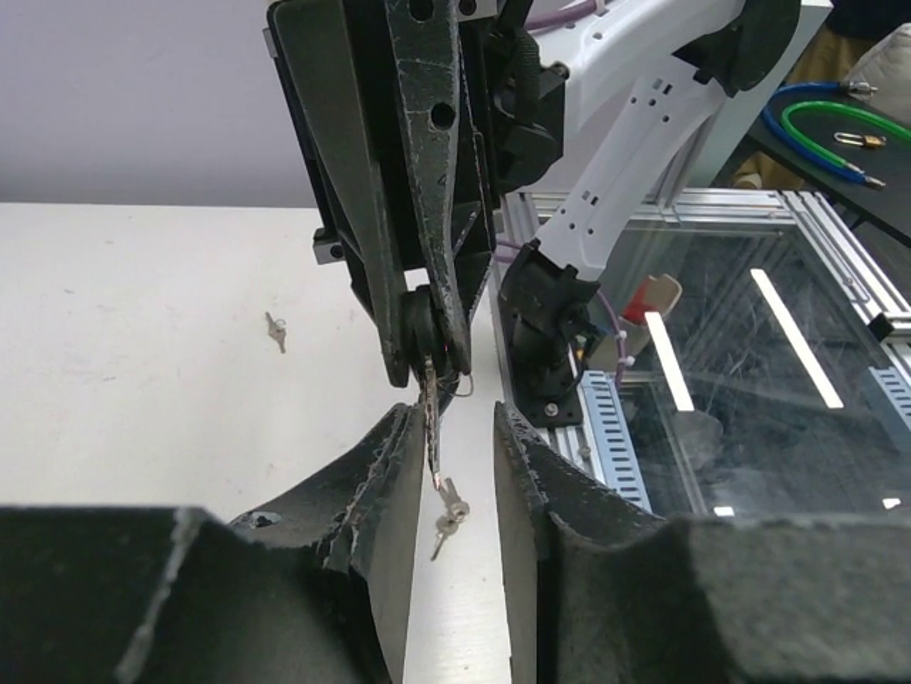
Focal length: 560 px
* **the key at (447, 526) forward offset from the gripper tips along the tool axis:** 118 millimeters.
* **TCP lateral offset to the key at (447, 526):** Left: 9 millimeters.
